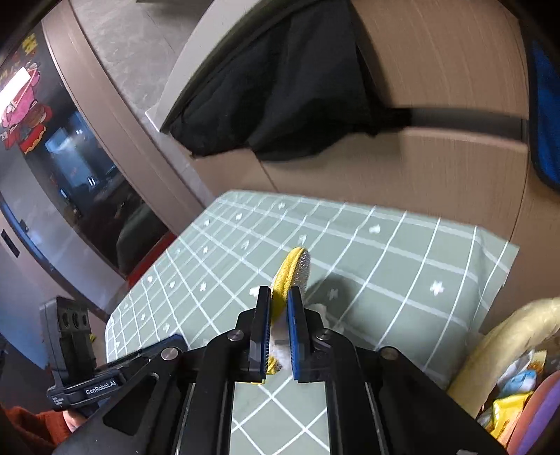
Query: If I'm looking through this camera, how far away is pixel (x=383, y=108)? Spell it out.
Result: one hundred forty-nine millimetres
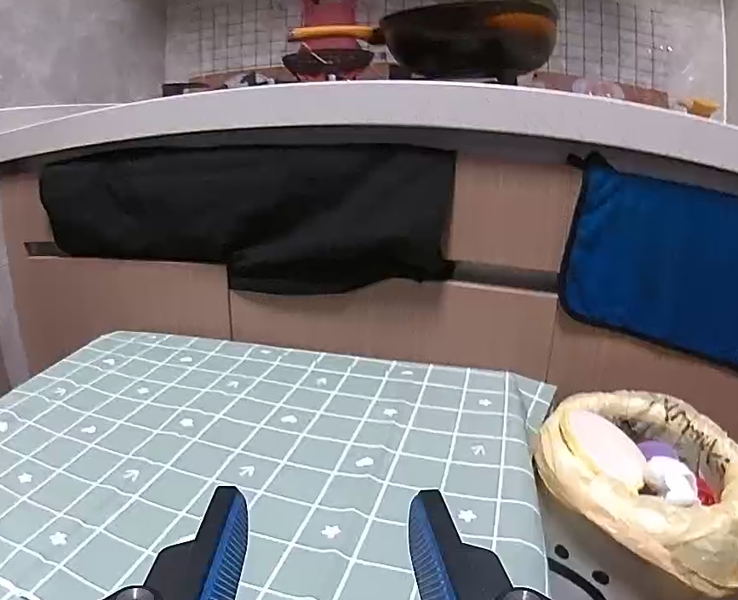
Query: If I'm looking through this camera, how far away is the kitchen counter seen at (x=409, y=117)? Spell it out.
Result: five hundred sixty-five millimetres
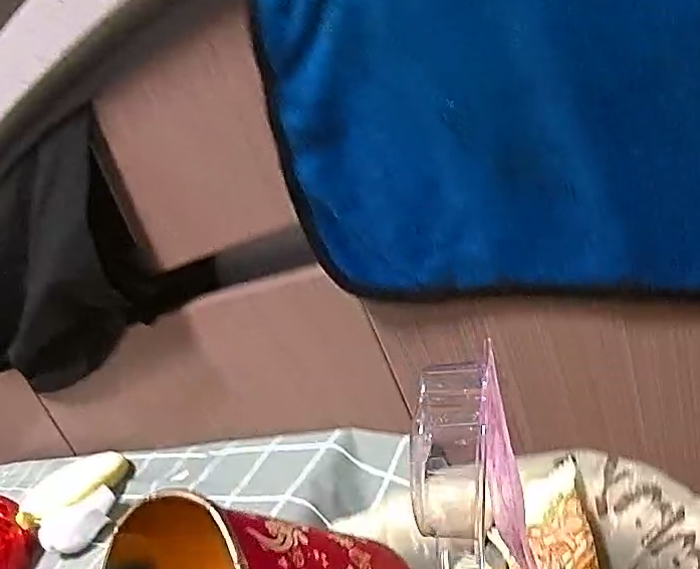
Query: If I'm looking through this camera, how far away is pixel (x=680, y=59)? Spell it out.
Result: two hundred two millimetres
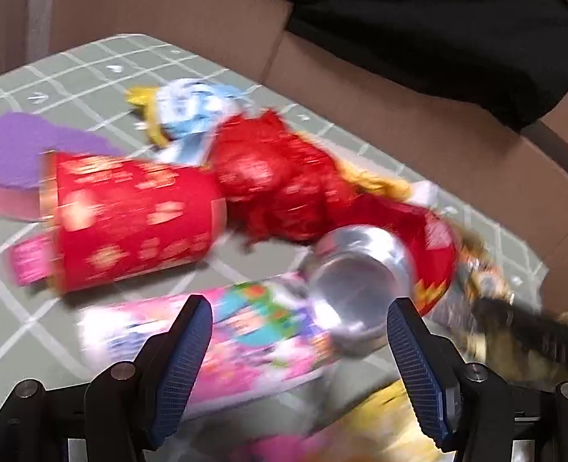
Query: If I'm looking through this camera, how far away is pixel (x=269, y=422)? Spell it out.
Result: one hundred forty-nine millimetres
